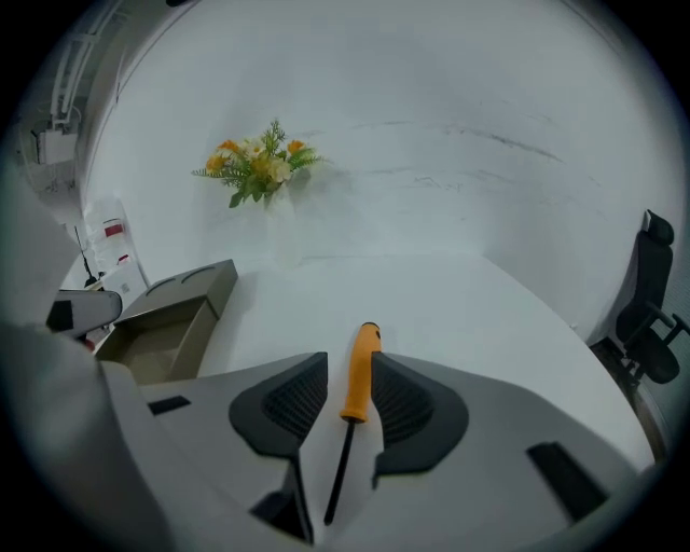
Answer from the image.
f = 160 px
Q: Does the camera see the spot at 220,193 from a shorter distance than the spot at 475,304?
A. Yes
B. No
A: B
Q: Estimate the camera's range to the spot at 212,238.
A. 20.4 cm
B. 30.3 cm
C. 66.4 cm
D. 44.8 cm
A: D
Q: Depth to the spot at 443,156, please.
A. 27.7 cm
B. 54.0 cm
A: A
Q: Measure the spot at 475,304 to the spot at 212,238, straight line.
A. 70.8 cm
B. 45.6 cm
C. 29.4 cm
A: A
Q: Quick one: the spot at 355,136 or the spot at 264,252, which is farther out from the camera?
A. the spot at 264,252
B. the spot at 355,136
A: A
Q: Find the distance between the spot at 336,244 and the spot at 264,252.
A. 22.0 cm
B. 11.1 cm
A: A
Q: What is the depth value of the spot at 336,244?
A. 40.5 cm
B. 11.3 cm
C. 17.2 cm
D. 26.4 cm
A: A
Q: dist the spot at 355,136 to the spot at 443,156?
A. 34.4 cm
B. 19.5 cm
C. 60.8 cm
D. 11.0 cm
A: B
